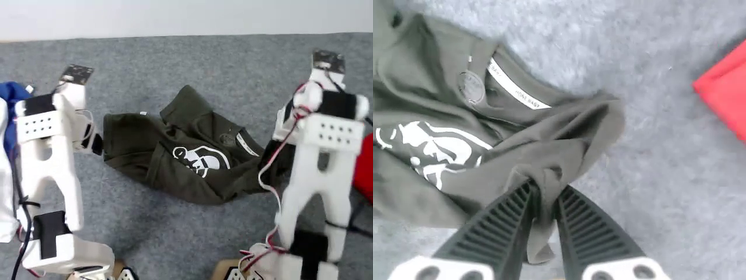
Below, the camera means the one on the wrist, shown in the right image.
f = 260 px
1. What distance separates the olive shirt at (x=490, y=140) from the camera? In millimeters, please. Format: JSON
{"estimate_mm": 173}
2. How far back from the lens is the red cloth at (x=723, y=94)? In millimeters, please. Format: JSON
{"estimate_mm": 216}
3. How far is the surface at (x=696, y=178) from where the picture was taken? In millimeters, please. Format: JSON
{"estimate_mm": 255}
